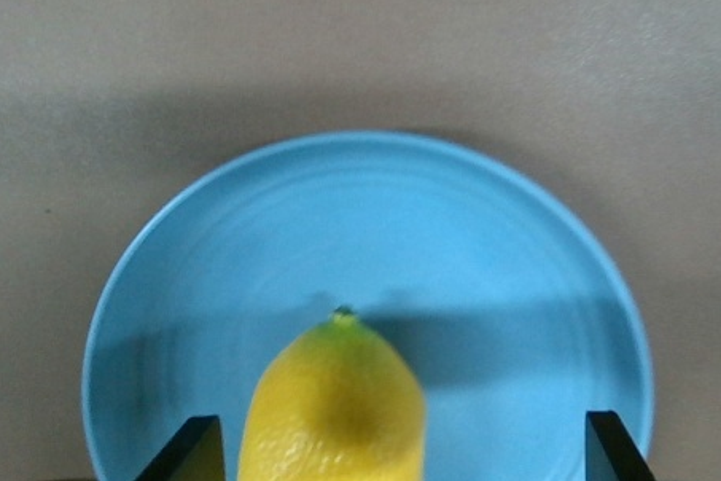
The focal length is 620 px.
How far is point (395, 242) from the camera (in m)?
0.222
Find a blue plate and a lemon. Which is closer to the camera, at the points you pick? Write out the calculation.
Blue plate: at (491, 274), depth ~ 22.4 cm
Lemon: at (333, 448), depth ~ 17.3 cm
Depths: 17.3 < 22.4
Closer: lemon
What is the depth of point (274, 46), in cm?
21.7
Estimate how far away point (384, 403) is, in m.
0.183
